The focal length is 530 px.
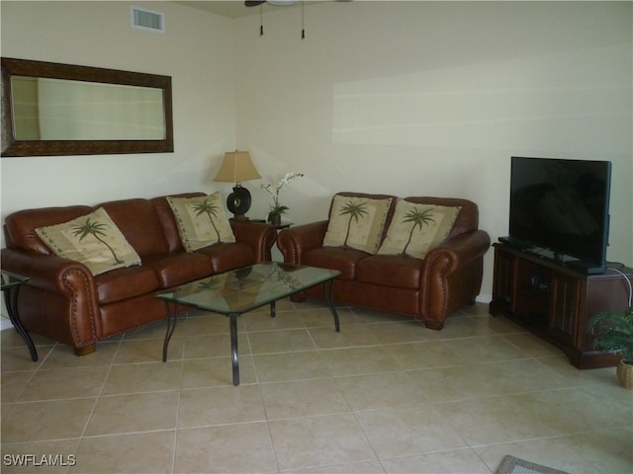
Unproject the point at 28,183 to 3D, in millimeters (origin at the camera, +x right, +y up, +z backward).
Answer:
(-2144, 401, -3926)

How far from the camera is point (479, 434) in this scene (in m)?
2.48

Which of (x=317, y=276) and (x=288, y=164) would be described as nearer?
(x=317, y=276)

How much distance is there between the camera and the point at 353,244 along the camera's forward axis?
175 inches

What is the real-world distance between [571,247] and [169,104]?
3592 millimetres

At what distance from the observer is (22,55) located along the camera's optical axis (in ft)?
12.4

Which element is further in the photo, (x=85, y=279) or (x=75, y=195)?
(x=75, y=195)

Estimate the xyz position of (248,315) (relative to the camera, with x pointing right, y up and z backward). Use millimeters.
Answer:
(-537, -623, -4184)

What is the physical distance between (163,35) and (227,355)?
3.05 metres

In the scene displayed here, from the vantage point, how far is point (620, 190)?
3771 mm

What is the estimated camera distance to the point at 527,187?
3.73 meters

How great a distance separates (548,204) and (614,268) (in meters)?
0.58

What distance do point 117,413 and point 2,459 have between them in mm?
531

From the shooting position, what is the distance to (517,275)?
150 inches

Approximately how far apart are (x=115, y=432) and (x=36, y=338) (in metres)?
1.55

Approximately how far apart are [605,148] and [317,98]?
253 cm

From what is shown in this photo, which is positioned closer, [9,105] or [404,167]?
[9,105]

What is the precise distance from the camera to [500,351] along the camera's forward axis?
3.45 m

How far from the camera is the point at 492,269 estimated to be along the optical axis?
442cm

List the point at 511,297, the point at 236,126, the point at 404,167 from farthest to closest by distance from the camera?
1. the point at 236,126
2. the point at 404,167
3. the point at 511,297

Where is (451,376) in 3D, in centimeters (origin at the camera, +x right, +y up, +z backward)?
(79, -82, -308)

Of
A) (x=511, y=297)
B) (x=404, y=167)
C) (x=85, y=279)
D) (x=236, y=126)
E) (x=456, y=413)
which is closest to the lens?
(x=456, y=413)

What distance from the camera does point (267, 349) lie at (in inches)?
138
